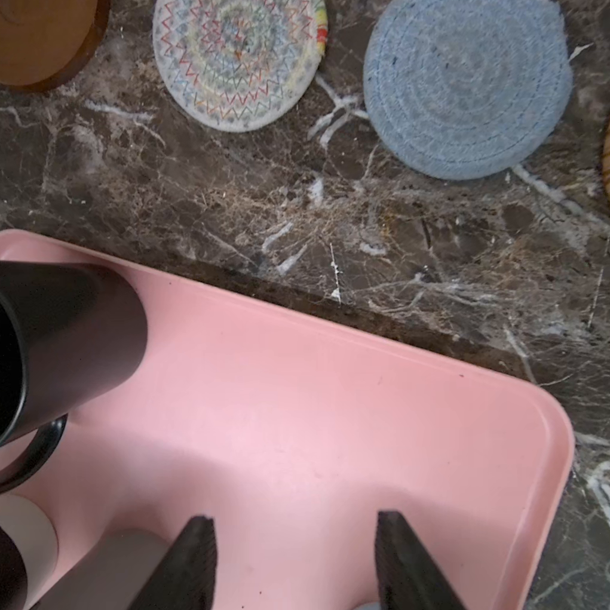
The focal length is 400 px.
the brown wooden disc at (28, 2) left/right of gripper: Left.
the brown wooden disc at (28, 2) along-axis offset from the gripper tips: 0.243 m.
the brown wooden disc at (28, 2) vert. offset from the gripper axis, wrist cam: 0.136 m up.
